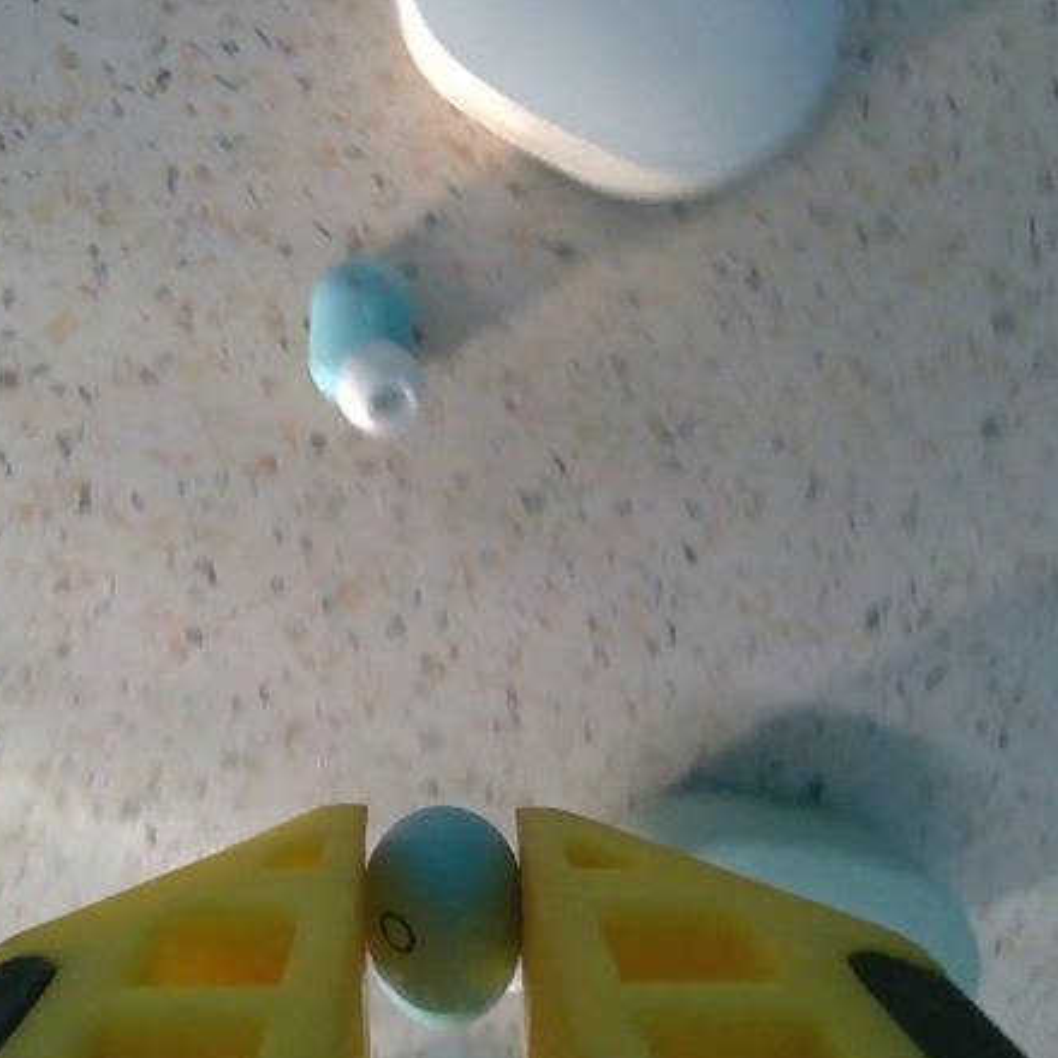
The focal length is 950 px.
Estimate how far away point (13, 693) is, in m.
0.150
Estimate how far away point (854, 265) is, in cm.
14.9
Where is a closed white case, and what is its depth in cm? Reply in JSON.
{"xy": [621, 30], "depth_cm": 11.6}
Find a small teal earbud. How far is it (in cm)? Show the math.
Location: (441, 926)
Opposite edges: (443, 806), (443, 1023)
Apparent span = 1023 - 806 = 217 px
True span ≈ 1.9 cm
Distance = focal length · true span / apparent span = 950 · 1.9 / 217 = 8.3 cm
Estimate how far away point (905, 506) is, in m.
0.156
